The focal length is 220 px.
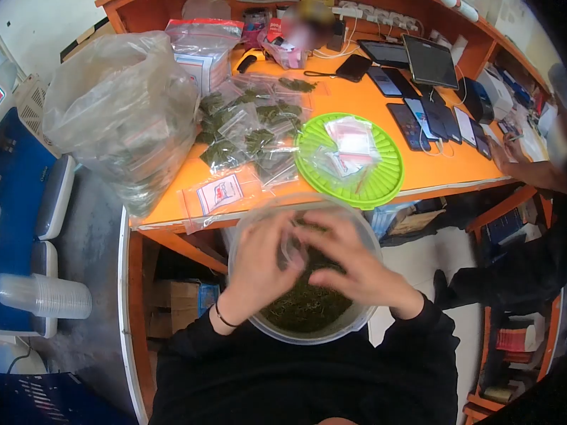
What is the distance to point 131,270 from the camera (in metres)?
0.387

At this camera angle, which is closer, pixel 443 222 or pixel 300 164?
pixel 300 164

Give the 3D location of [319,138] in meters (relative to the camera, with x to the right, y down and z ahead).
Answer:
(0.081, -0.161, 0.459)

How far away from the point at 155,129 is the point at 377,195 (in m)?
0.412

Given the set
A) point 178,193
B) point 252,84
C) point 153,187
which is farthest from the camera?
point 252,84

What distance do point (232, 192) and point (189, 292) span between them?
22.58 inches

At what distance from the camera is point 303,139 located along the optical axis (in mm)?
448

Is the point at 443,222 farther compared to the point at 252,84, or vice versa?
the point at 443,222

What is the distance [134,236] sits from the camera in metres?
0.419

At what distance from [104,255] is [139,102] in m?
0.359

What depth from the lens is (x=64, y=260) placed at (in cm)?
34.2

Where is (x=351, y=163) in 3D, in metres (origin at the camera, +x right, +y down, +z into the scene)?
(0.142, -0.100, 0.429)

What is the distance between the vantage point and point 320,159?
1.413 ft

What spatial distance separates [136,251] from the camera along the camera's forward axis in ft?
1.372

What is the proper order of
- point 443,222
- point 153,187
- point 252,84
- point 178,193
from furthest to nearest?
point 443,222 → point 252,84 → point 178,193 → point 153,187

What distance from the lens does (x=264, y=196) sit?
395 mm

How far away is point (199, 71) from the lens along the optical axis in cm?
40.3

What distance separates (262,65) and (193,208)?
49.9cm

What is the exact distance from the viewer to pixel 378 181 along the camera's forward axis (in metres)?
0.418

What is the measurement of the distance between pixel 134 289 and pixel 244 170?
36.0 centimetres

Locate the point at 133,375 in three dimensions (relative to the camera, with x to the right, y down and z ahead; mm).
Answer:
(-294, 343, 274)

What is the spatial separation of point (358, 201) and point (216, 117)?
350 millimetres

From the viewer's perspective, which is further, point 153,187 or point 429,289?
point 429,289
